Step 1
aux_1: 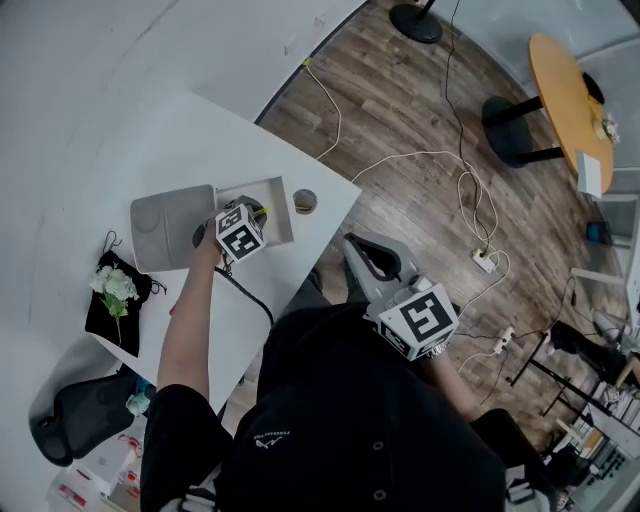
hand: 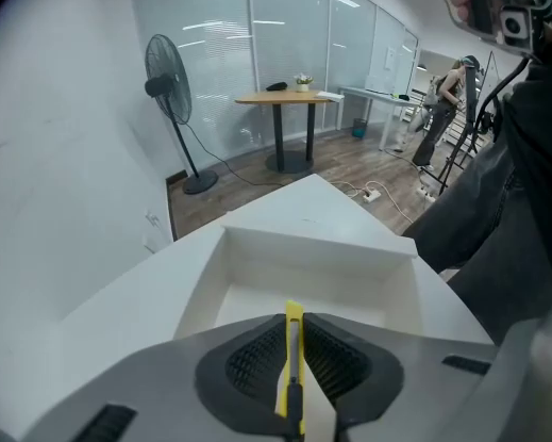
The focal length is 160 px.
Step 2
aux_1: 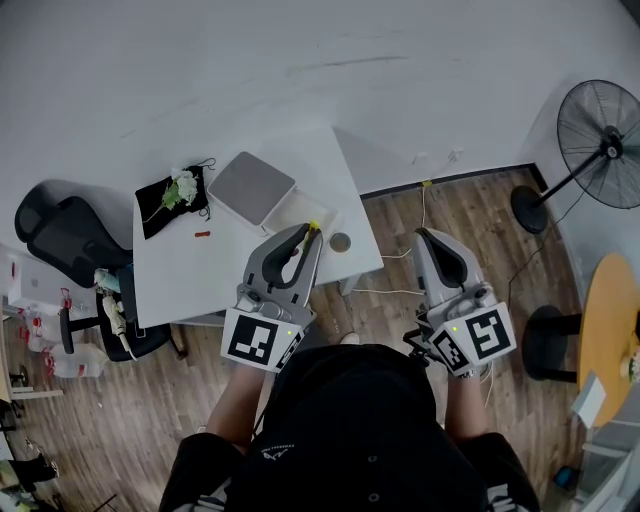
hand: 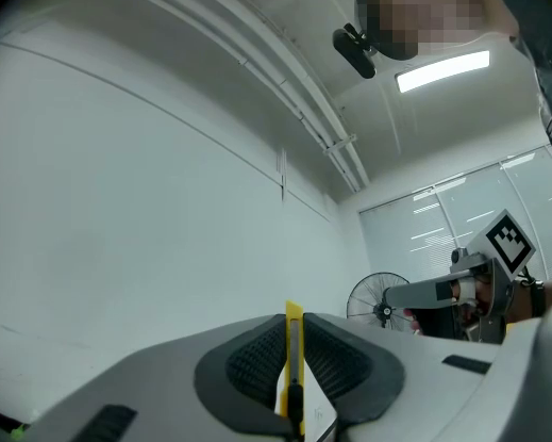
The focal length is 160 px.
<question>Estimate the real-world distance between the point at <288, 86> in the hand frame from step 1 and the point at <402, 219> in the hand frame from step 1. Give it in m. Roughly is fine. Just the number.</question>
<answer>1.9</answer>
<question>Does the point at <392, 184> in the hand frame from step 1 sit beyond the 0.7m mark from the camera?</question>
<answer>yes</answer>
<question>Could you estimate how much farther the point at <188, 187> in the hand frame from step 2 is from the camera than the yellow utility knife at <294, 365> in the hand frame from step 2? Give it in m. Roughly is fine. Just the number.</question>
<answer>0.6</answer>
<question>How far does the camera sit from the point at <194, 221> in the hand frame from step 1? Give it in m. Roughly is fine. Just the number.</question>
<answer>1.4</answer>
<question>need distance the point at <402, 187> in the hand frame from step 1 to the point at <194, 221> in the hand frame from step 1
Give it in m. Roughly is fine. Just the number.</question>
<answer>2.1</answer>
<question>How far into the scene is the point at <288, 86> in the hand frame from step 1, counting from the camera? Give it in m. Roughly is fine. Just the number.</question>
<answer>1.6</answer>
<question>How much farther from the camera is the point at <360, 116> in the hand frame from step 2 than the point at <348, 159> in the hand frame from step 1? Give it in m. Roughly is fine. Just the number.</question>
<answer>0.3</answer>
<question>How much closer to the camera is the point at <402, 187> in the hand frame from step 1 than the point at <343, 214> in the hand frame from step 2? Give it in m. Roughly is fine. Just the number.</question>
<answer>0.9</answer>
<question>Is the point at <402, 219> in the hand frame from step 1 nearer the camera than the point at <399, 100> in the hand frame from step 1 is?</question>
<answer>yes</answer>
